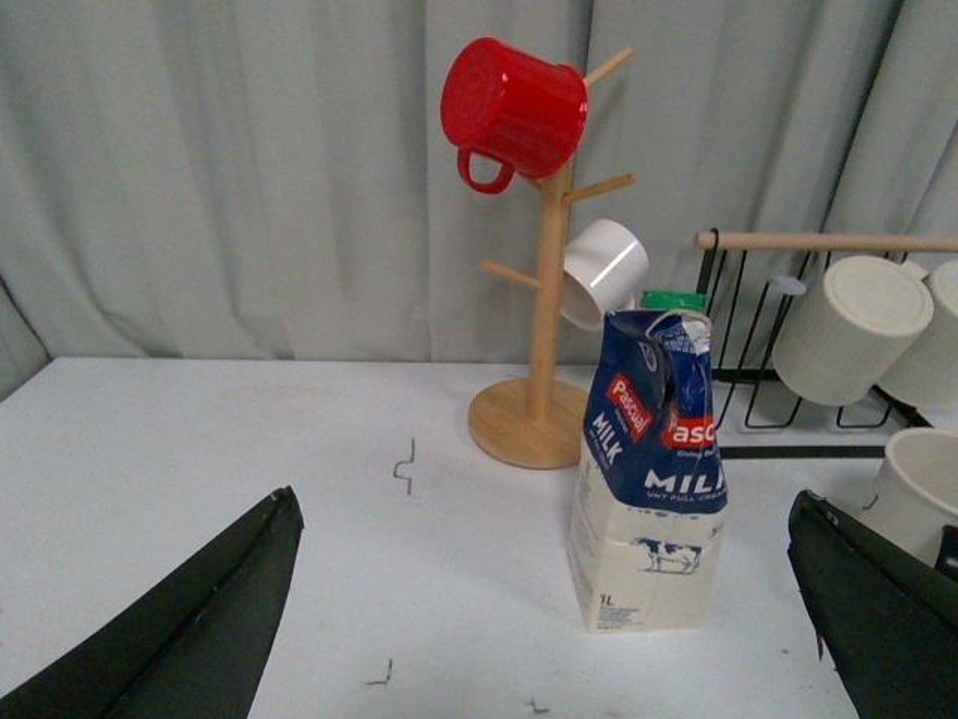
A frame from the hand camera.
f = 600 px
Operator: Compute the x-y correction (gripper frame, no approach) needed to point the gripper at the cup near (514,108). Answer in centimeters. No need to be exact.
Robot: It's 1 centimeter to the right and 3 centimeters up.
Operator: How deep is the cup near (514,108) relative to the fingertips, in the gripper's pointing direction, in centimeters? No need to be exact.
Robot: The cup near (514,108): 29 centimeters.
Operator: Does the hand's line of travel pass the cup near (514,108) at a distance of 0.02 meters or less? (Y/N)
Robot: N
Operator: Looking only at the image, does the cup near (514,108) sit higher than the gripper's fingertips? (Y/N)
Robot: Y.
